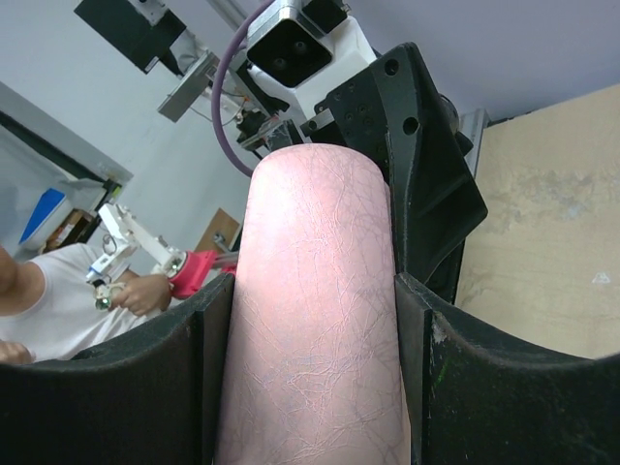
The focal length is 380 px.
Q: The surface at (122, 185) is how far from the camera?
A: 116.0 inches
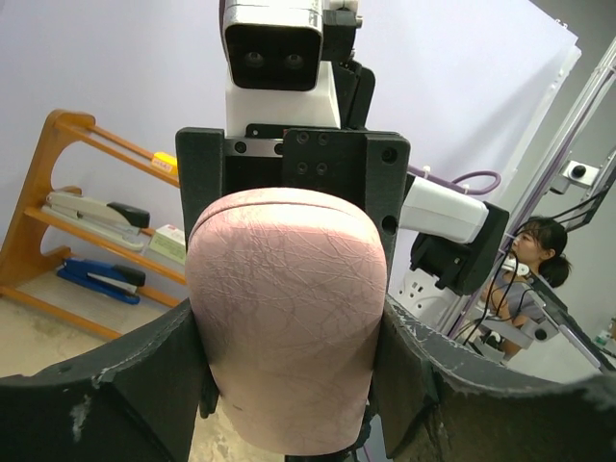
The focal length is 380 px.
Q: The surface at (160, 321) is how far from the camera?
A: 4.2 inches
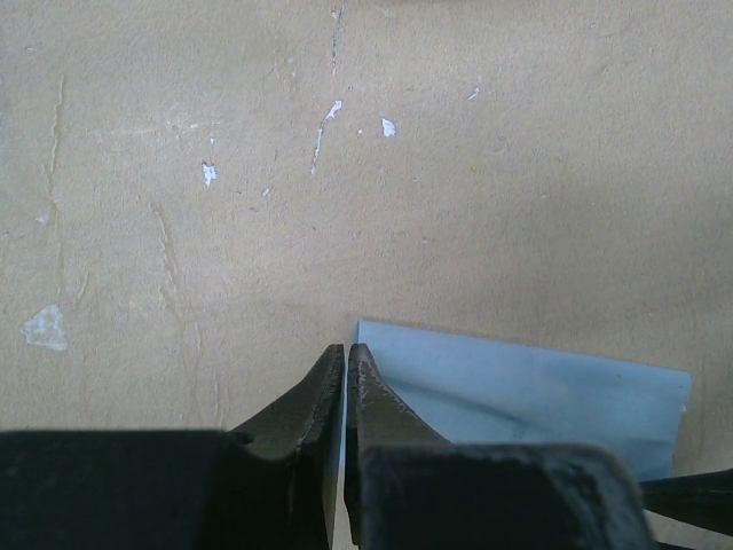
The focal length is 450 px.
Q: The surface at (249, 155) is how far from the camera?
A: 6.7 inches
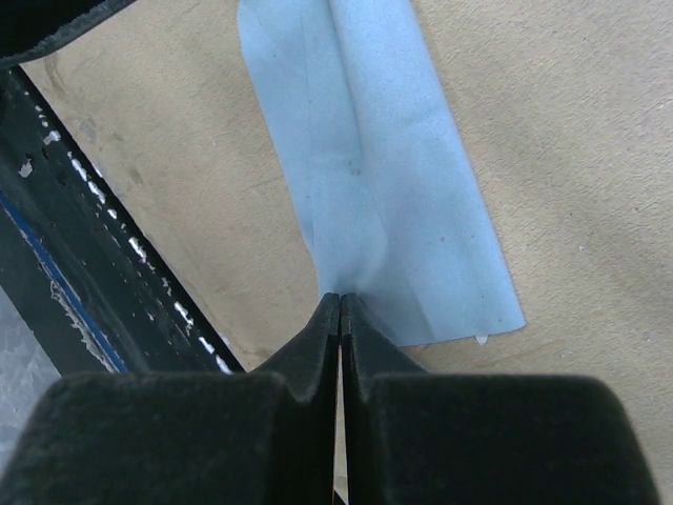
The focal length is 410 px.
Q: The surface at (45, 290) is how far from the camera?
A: 8.9 inches
